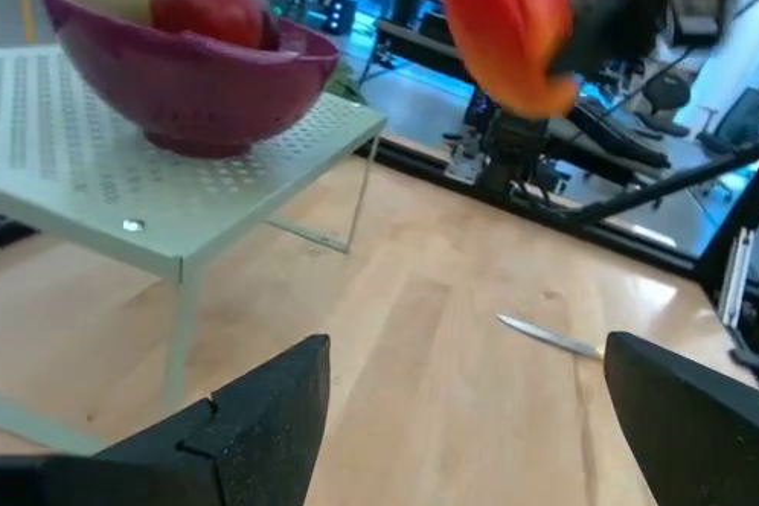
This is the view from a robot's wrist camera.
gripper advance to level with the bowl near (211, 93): 14.3 cm
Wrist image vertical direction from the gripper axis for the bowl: Up
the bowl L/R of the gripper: Left
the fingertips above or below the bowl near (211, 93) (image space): Below
